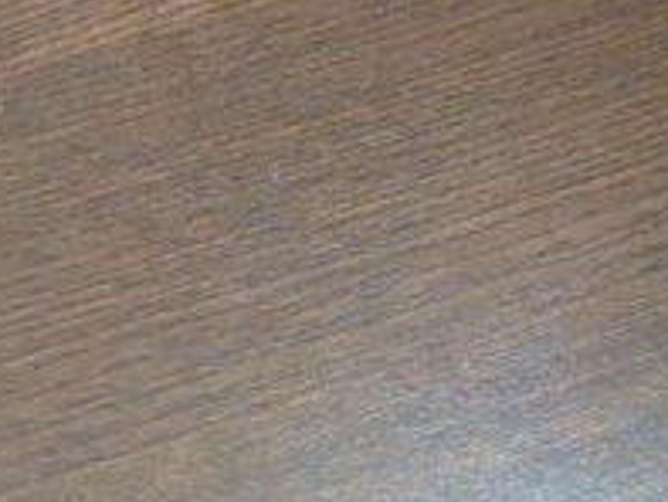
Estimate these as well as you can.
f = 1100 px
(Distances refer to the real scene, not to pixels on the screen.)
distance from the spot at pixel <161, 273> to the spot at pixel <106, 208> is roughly 0.9 inches
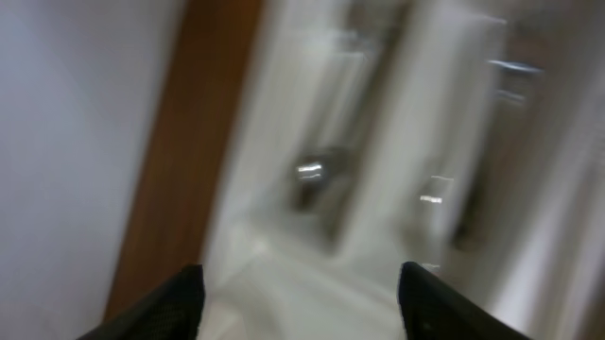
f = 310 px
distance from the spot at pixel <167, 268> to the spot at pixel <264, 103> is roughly 10.7 inches
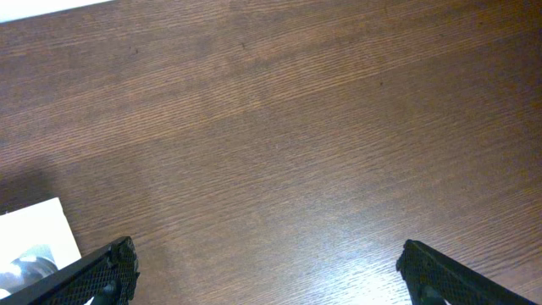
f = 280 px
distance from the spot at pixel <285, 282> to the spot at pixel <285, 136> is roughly 6.2 inches
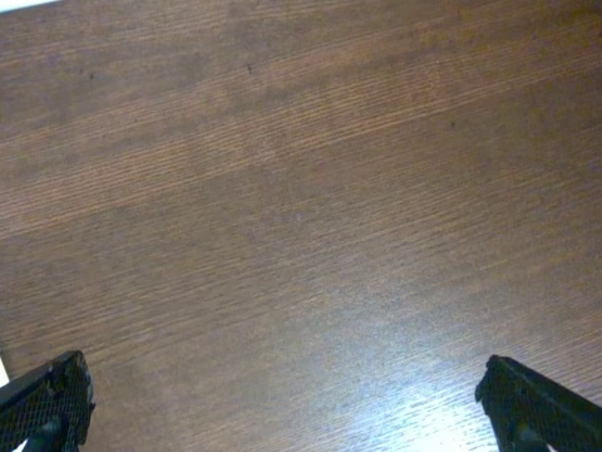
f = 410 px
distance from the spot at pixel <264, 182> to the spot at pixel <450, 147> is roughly 6.0 inches
